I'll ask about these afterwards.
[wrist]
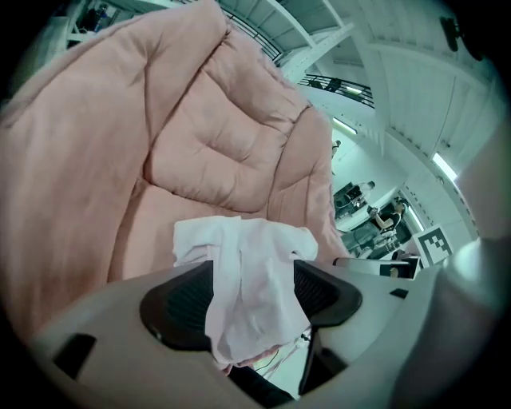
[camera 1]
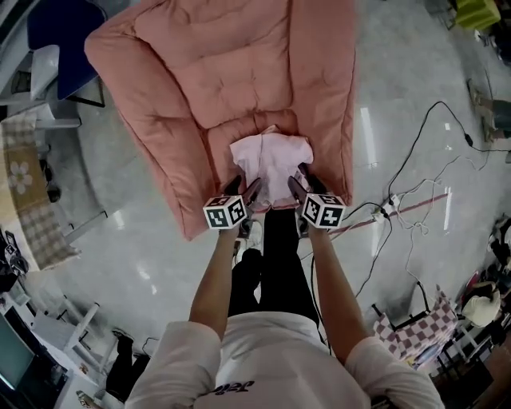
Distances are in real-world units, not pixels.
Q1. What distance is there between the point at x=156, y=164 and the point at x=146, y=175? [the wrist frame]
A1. 30 millimetres

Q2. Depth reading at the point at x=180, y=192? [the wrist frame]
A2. 253 millimetres

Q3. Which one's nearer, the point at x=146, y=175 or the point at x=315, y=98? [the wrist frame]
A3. The point at x=146, y=175

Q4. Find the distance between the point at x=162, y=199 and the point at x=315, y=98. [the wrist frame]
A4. 5143 millimetres

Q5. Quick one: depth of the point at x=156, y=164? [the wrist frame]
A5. 194 millimetres

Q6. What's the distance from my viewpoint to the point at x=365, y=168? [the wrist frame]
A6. 2548 millimetres

